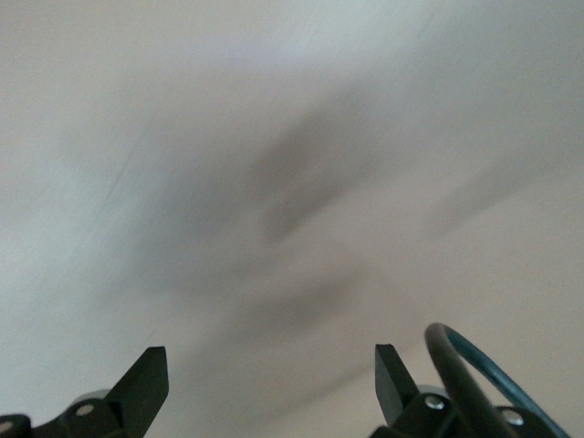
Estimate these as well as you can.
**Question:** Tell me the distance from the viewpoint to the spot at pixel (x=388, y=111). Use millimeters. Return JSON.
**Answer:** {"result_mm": 188}

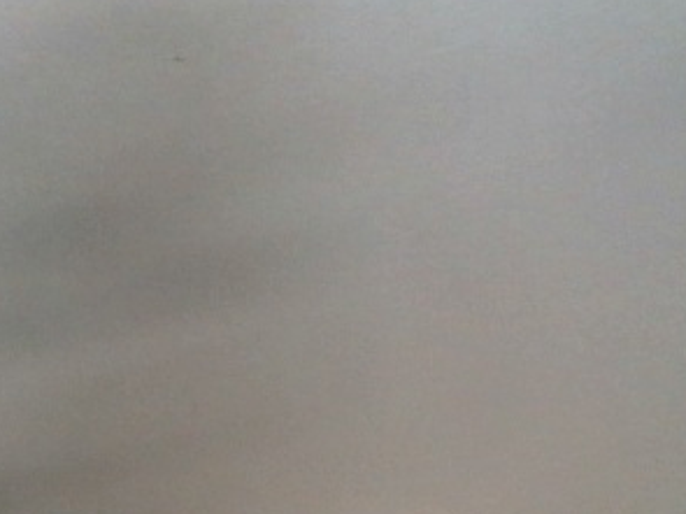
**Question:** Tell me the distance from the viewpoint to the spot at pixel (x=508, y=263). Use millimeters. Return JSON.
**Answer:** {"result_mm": 445}

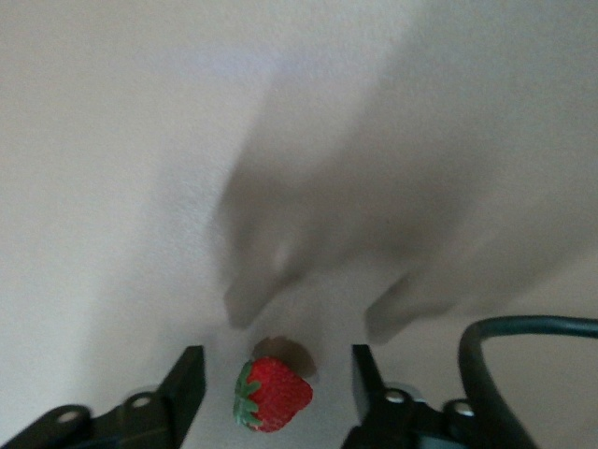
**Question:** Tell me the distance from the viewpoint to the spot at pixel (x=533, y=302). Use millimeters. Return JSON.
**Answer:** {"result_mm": 150}

